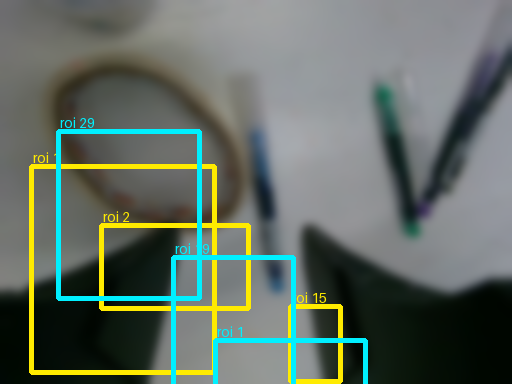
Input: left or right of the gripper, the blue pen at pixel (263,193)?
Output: right
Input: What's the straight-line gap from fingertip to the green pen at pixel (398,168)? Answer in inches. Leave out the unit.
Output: 4.8
